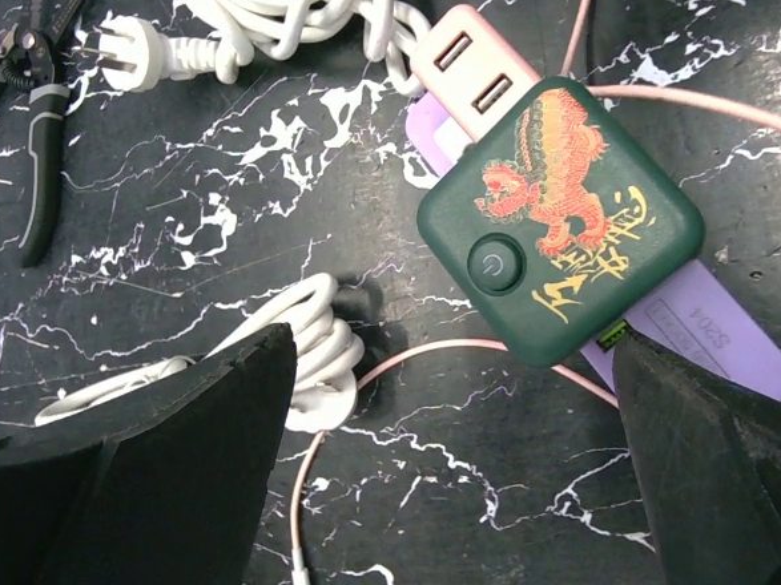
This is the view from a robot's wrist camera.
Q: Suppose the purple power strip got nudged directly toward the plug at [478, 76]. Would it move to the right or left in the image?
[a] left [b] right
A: [a] left
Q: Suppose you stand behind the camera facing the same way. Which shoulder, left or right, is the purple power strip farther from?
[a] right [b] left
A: [b] left
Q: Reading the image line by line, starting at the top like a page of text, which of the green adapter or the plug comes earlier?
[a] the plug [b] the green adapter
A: [a] the plug
